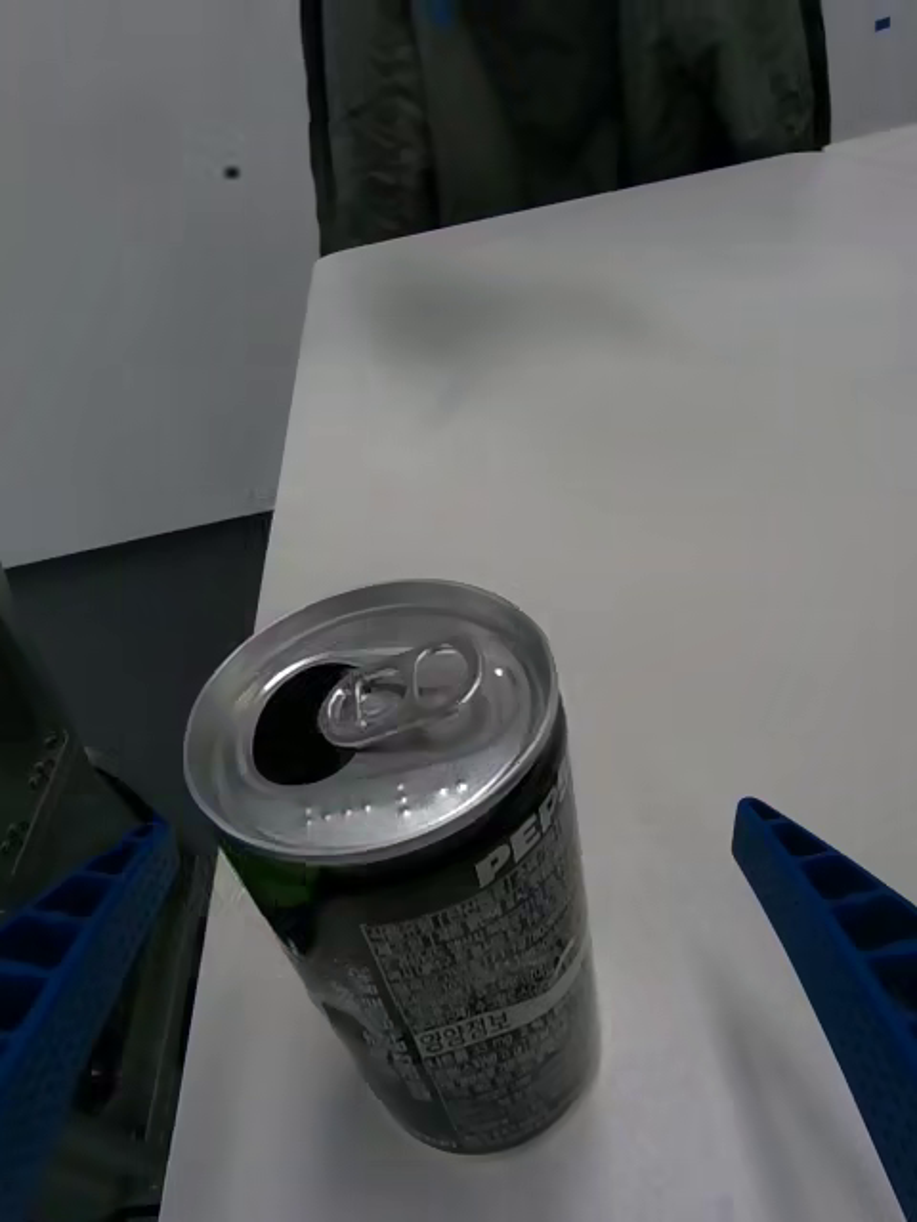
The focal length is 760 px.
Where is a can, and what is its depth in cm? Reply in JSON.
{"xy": [405, 804], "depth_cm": 8.9}
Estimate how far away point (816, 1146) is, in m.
0.14
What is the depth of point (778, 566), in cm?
27.5
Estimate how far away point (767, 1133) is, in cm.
13.9
